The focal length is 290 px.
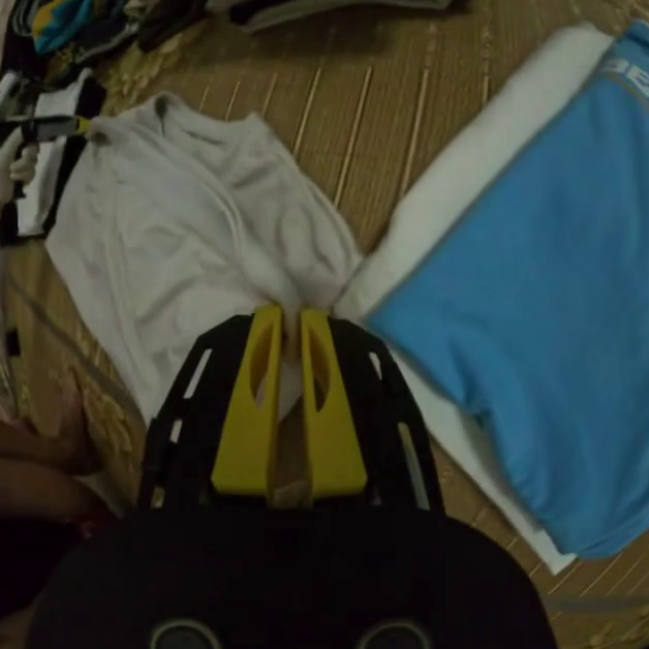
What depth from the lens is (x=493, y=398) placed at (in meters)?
0.160

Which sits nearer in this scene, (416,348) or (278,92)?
(416,348)

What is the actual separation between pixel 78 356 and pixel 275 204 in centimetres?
59.6

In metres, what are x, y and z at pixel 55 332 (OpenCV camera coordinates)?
(-0.720, 0.024, 0.570)

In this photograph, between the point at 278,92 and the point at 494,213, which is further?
the point at 278,92

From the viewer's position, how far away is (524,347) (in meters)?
0.156

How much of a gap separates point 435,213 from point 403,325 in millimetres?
77

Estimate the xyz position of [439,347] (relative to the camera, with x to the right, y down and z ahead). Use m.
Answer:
(0.071, 0.014, 0.172)

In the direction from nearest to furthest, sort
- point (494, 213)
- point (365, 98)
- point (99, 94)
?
point (494, 213)
point (365, 98)
point (99, 94)

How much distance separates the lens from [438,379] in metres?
0.176

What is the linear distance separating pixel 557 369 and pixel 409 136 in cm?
22.5

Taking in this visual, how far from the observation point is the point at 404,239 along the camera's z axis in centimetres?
18.4

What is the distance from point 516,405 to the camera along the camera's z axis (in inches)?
6.18

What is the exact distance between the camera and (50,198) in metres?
0.426

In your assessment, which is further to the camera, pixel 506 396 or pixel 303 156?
pixel 303 156

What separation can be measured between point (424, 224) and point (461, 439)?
159 millimetres

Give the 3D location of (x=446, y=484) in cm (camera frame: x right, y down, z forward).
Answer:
(12.2, 15.5, 24.8)

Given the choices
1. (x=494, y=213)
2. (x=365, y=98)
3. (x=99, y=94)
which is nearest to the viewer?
(x=494, y=213)

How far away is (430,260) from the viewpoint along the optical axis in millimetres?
164

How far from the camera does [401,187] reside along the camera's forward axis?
0.239 m

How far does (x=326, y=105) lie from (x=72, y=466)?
2.913ft

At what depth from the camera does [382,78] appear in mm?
230

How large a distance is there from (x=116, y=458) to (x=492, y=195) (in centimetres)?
75.5
